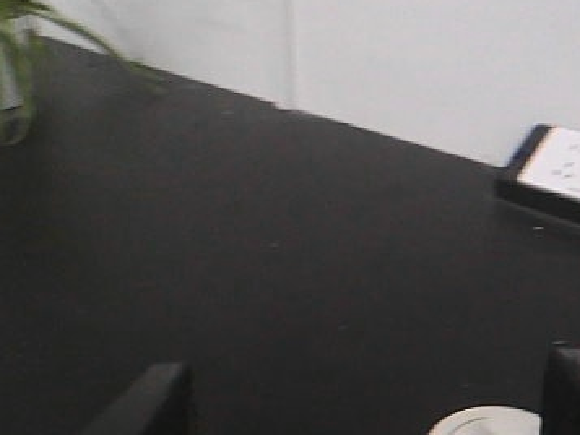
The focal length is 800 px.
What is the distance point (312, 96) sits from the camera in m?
1.199

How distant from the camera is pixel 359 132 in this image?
112.6 cm

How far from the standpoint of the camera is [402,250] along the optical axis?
78.5cm

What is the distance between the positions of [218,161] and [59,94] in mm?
426

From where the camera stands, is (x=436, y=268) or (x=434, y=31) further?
(x=434, y=31)

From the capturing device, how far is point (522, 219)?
0.838m

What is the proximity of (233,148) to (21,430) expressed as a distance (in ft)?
1.875

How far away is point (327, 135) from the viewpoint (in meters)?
1.116

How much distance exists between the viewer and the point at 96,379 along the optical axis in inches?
24.46

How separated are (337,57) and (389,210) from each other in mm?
345

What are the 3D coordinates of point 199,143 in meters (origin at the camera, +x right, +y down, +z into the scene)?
(-0.121, -0.100, 1.098)

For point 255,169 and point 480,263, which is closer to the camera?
point 480,263

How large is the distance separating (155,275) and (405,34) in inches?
18.92

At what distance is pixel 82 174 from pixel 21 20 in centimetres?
43.1

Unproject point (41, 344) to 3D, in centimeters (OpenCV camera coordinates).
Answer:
(-19.7, 10.2, 66.7)

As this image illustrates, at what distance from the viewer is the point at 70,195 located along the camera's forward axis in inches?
37.34

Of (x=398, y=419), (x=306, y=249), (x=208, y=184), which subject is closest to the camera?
(x=398, y=419)

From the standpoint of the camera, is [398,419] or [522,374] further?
[522,374]

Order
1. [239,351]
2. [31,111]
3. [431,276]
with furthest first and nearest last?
[31,111], [431,276], [239,351]

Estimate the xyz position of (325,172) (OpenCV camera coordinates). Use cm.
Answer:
(4.4, -5.5, 98.2)

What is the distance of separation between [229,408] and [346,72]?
2.171ft

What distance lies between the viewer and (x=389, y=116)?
1100 mm

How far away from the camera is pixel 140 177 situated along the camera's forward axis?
99.3cm
